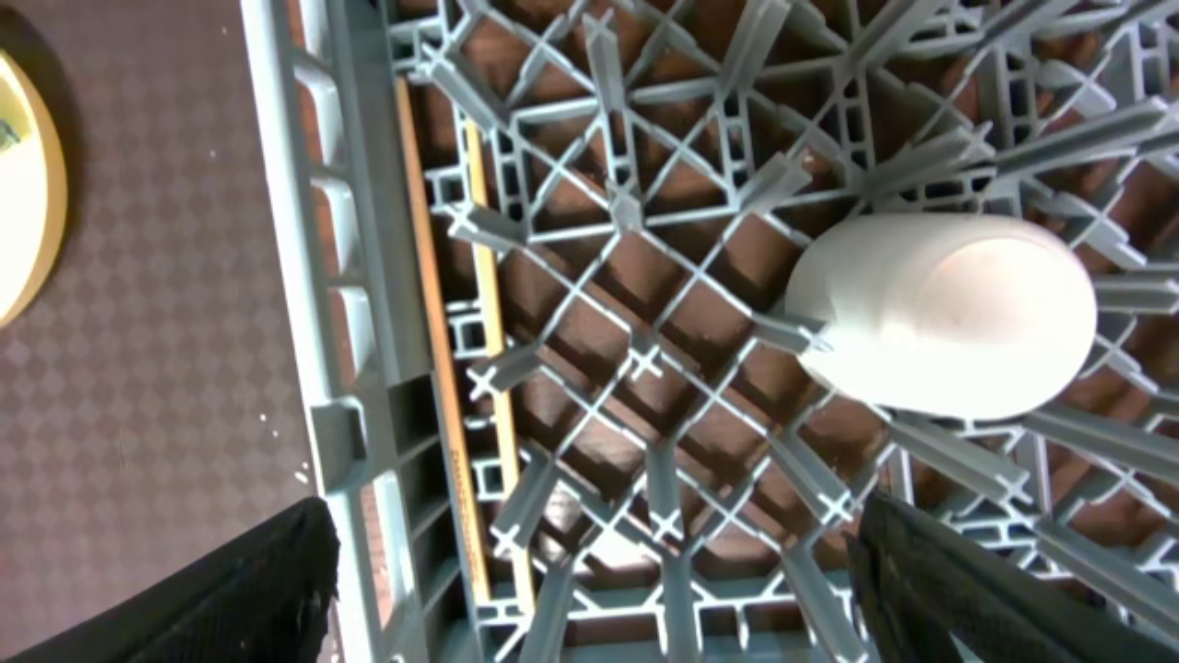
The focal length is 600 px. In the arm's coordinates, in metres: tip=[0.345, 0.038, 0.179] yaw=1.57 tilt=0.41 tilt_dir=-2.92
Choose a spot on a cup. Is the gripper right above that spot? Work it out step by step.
Cup: pixel (949, 312)
Spot straight below the gripper: (623, 390)
Gap right in the image ≈ 0.094 m
Gap up in the image ≈ 0.038 m
Image right, in the arm's axes = (cos(yaw), sin(yaw)) = (cos(1.57), sin(1.57)) = (0.001, 1.000)
Image up, in the arm's axes = (-sin(yaw), cos(yaw)) = (-1.000, 0.001)
Move = gap right * image right + gap up * image up = 0.094 * (0.001, 1.000) + 0.038 * (-1.000, 0.001) = (-0.038, 0.094) m
Goal = tip + move = (0.345, 0.038) + (-0.038, 0.094) = (0.307, 0.132) m
Length of the move = sqrt((-0.038)^2 + 0.094^2) = 0.101 m
Lined up (within 0.02 m)? 0.101 >= 0.02, so no
